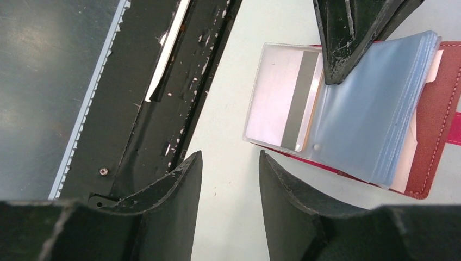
Prompt: Figure out the distance from the fingertips to the red card holder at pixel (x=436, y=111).
Response: ~13.6 centimetres

